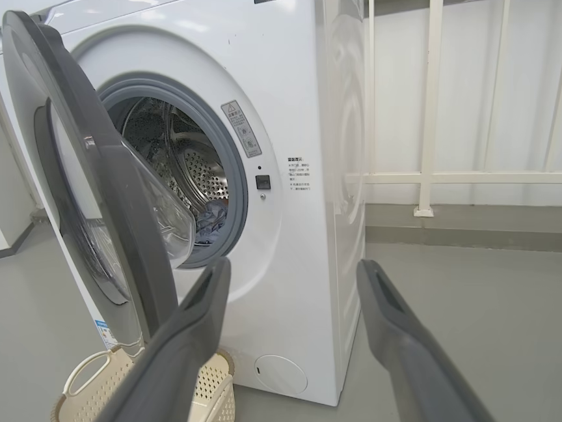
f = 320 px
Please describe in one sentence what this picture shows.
The picture shows a gripper in front of a white front-loading washing machine with its door open, with a cream-coloured basket on the grey floor below and a white railing to the right.
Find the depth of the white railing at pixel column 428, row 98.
around 0.949 m
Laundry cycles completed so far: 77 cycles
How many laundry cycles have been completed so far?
77 cycles
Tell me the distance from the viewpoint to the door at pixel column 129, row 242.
around 0.246 m
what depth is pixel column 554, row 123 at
around 0.935 m
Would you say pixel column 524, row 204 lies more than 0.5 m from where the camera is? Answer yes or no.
yes
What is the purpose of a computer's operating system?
An operating system manages a computer's hardware and allows other programs to run on it.
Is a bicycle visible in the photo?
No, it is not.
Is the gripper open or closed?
The gripper is open.
